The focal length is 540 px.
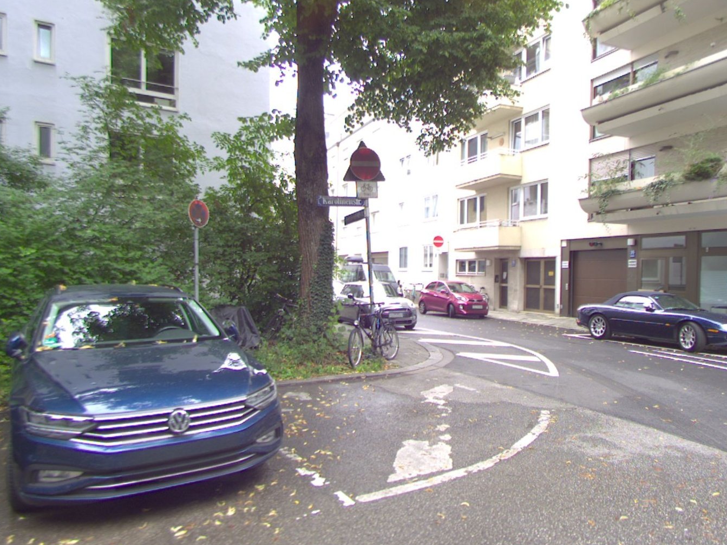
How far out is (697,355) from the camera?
1071 cm

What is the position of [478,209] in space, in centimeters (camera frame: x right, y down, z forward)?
(555, -288, 2562)

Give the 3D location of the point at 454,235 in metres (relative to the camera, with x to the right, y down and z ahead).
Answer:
(4.36, -1.70, 25.24)

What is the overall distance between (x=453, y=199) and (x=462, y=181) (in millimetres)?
2954

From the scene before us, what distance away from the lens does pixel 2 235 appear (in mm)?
7503

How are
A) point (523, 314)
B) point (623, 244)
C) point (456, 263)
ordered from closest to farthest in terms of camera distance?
1. point (623, 244)
2. point (523, 314)
3. point (456, 263)

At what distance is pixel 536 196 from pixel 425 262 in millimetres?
8435

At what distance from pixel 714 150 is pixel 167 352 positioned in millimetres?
13747

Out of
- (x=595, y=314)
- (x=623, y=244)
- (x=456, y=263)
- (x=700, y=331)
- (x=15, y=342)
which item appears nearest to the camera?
(x=15, y=342)

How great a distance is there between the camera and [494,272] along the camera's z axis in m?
24.3

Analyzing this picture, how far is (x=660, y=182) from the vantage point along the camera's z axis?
14156 millimetres

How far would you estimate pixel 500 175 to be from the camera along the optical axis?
874 inches

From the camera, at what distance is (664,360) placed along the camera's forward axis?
957 cm

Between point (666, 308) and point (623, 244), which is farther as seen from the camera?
point (623, 244)

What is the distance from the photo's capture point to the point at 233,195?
11.9 meters

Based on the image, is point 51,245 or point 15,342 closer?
point 15,342

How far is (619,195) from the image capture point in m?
15.7

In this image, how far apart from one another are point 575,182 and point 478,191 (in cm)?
640

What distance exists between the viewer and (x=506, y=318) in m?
20.4

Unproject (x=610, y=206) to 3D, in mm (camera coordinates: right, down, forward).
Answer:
(7634, -1945, 16271)

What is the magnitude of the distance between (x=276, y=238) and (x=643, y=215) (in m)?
10.8

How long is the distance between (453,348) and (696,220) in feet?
29.9

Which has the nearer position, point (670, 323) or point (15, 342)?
point (15, 342)
